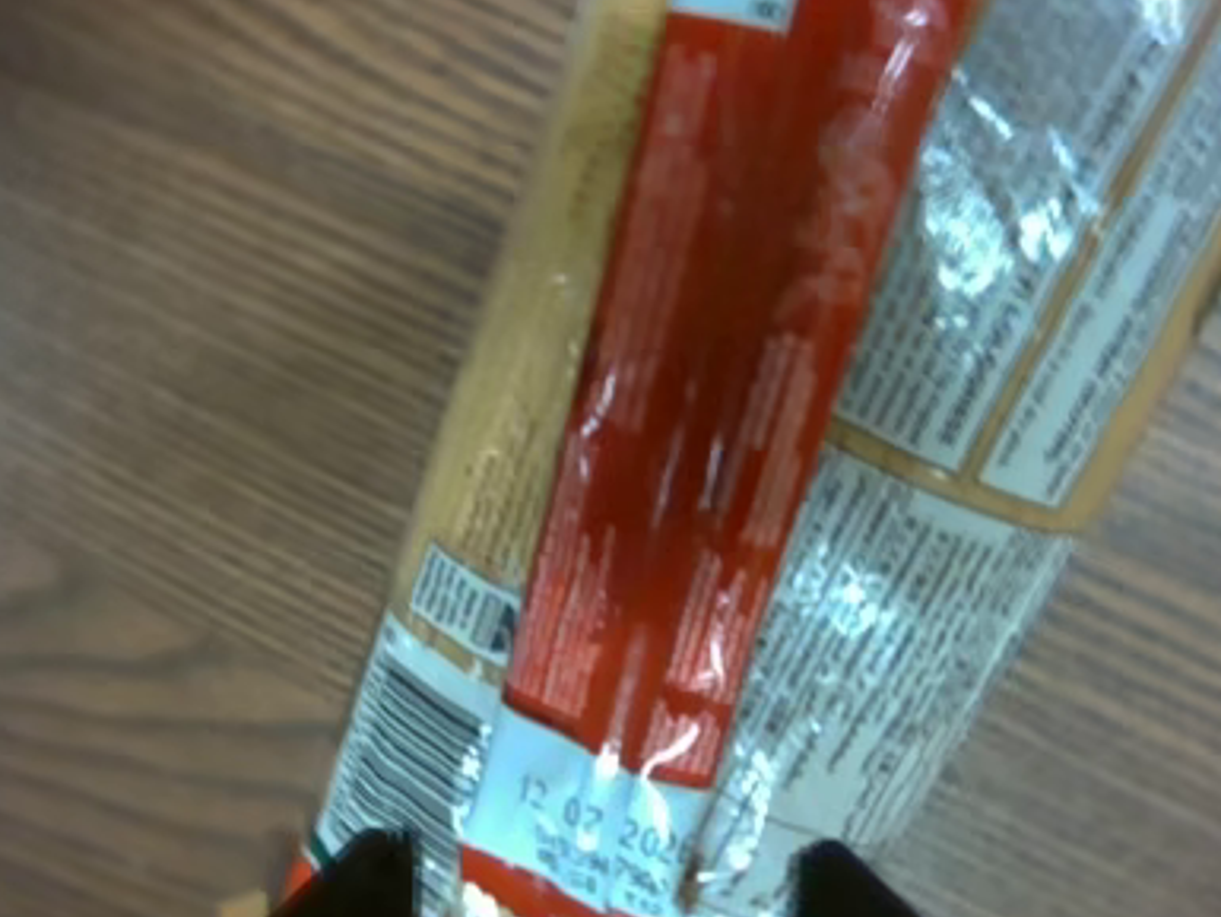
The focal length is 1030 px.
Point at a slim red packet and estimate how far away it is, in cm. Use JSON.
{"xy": [810, 52], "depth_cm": 9.9}
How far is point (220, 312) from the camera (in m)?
0.173
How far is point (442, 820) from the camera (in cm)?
14.6
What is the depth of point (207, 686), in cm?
19.4
